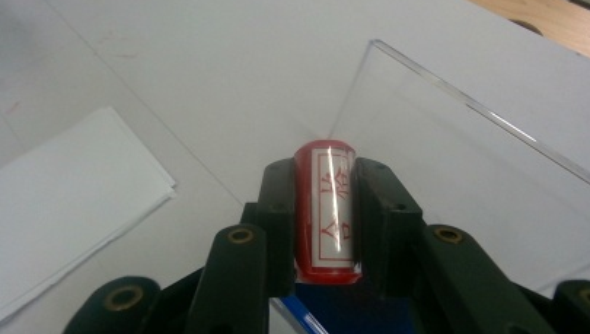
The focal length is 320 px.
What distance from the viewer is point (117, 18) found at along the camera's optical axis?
31.9cm

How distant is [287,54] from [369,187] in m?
0.229

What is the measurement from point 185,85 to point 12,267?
0.574 feet

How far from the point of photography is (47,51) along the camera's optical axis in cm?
30.0

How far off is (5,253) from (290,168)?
0.224m

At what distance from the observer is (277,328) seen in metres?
0.182

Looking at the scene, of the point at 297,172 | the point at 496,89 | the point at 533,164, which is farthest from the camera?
the point at 496,89

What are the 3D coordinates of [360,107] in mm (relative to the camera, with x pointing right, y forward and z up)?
(52, 253, 48)

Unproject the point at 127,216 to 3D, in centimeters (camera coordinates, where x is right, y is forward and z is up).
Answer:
(-11.4, 21.6, -3.4)

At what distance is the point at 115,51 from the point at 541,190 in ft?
1.209

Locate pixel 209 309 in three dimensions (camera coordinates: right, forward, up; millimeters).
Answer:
(-14, 50, -23)

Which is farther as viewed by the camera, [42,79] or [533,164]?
[42,79]

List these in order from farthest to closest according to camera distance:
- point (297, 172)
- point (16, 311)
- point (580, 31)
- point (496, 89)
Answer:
point (580, 31), point (496, 89), point (16, 311), point (297, 172)

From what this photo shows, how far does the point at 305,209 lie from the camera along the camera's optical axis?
0.294 ft

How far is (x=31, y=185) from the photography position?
9.03 inches

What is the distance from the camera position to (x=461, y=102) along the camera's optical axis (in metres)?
0.251

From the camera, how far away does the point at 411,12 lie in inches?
12.04

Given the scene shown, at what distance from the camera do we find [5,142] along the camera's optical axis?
0.252m

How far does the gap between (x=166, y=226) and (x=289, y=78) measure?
0.504 feet

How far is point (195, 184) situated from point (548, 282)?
234 mm

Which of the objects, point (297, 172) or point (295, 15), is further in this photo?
point (295, 15)

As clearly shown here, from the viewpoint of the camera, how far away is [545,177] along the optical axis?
219 mm

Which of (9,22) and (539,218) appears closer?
(539,218)
